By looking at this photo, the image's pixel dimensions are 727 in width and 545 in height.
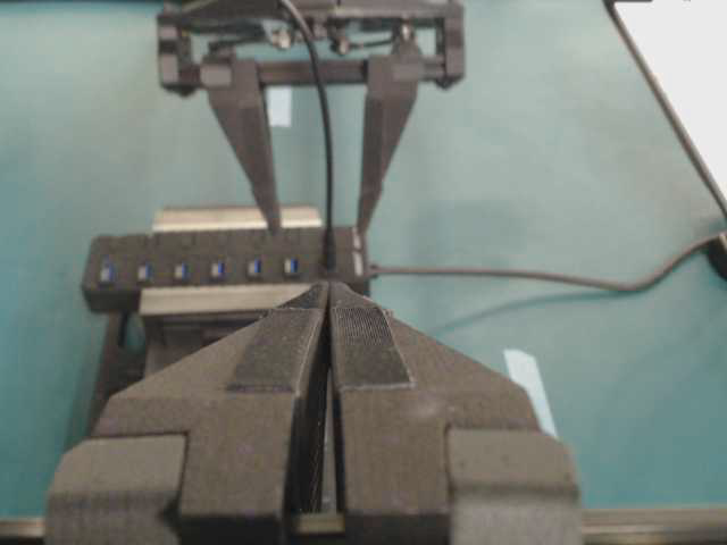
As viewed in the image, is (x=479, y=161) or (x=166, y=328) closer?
(x=166, y=328)

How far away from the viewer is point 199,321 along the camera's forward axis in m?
0.40

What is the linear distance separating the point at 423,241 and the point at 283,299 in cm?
13.7

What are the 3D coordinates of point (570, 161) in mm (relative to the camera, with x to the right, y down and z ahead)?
(171, -83, 560)

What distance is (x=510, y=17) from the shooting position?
2.315ft

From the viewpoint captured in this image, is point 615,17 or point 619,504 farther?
point 615,17

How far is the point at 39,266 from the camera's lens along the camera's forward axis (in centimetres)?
47.9

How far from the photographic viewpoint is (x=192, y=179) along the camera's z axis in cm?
53.9

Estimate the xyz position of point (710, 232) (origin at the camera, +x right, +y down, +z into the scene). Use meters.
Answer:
(0.256, -0.025, 0.511)

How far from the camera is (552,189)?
1.769ft

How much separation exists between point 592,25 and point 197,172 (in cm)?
41.6

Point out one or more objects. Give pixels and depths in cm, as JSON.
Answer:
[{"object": "fixed hub", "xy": [228, 271], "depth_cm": 41.4}, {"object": "USB", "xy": [331, 253], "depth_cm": 41.2}]

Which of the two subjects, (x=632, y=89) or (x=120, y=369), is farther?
(x=632, y=89)

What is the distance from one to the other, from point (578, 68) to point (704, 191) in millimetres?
173

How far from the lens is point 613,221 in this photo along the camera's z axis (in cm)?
51.7

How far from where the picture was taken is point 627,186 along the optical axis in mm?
543

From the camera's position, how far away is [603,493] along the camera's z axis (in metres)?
0.38

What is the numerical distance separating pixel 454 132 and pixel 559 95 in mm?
108
